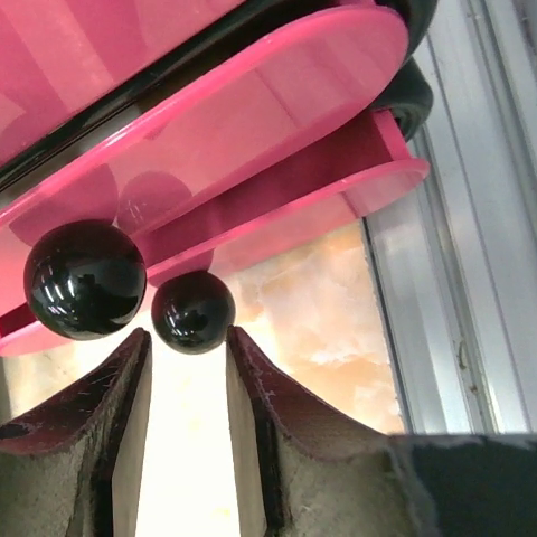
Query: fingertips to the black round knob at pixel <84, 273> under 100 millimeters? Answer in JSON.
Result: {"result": true}
